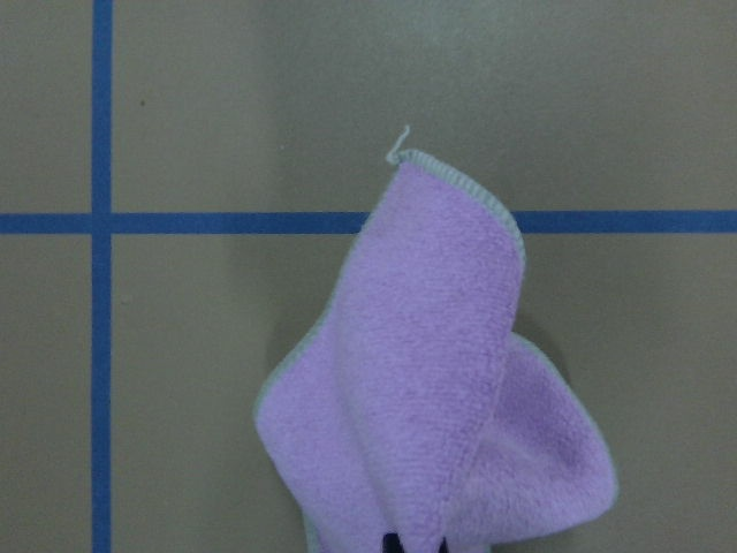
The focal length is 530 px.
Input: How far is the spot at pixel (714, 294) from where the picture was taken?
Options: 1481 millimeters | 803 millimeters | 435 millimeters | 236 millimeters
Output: 236 millimeters
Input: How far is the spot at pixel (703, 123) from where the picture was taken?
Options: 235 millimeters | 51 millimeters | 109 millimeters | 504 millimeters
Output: 235 millimeters
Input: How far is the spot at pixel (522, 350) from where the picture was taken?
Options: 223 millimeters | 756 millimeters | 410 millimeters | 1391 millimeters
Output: 223 millimeters
